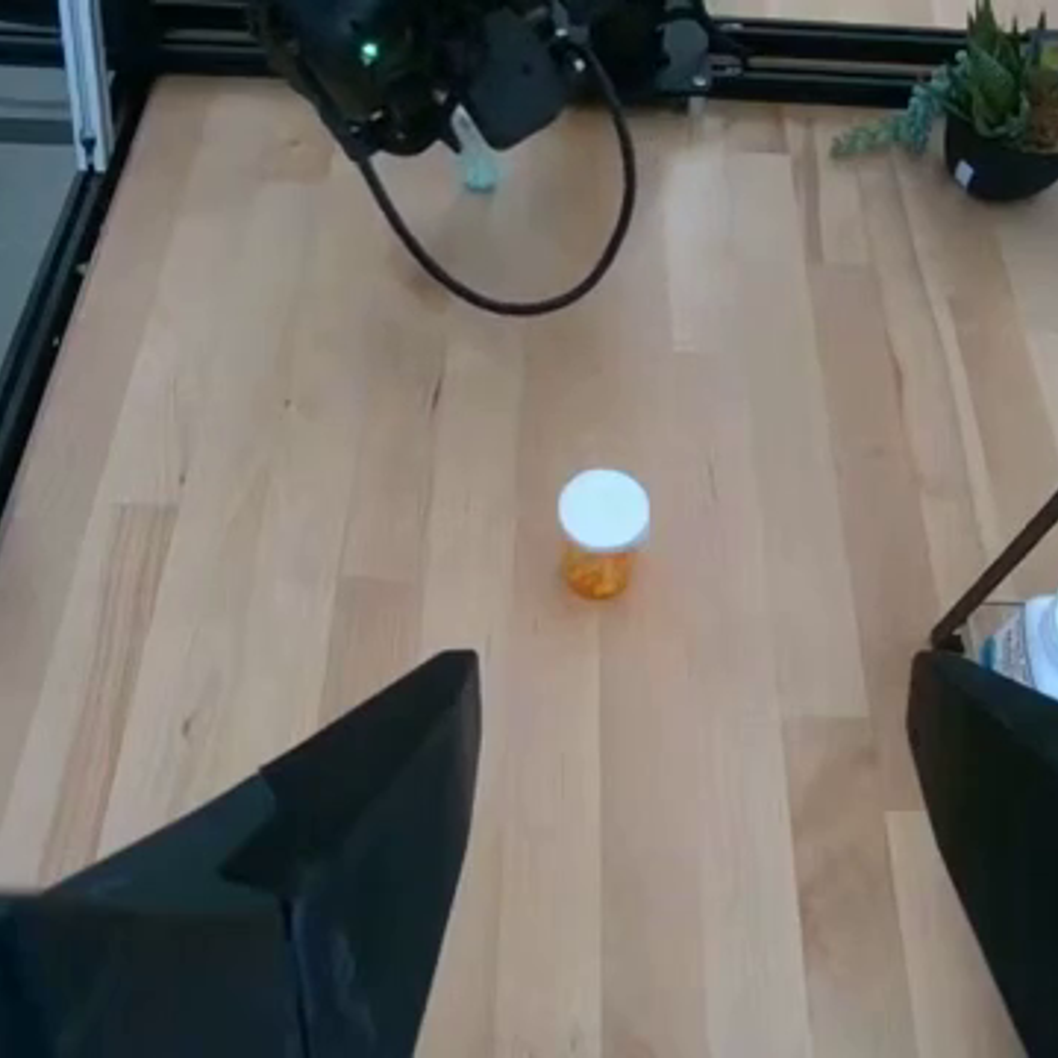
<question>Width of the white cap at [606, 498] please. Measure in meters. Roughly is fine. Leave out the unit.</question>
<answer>0.04</answer>
